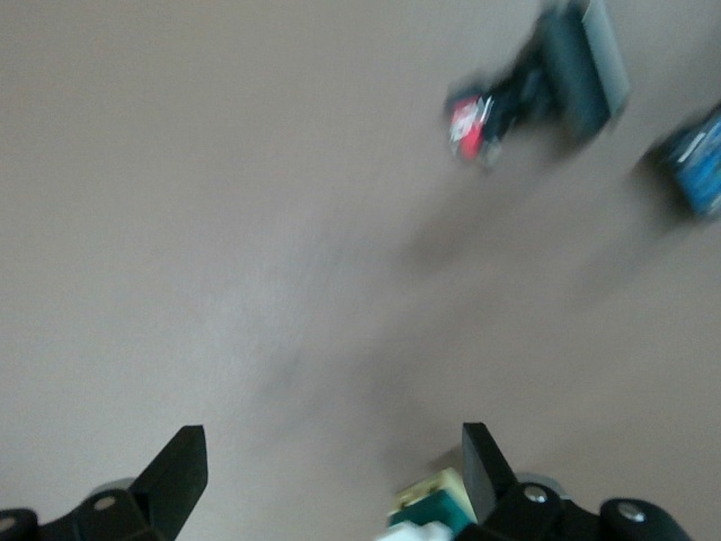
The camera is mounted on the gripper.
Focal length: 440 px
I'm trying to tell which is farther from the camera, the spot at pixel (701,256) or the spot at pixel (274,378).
The spot at pixel (274,378) is more distant.
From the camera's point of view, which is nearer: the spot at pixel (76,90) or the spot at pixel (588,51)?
That would be the spot at pixel (588,51).
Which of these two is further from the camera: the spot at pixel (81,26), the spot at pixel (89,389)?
That's the spot at pixel (89,389).
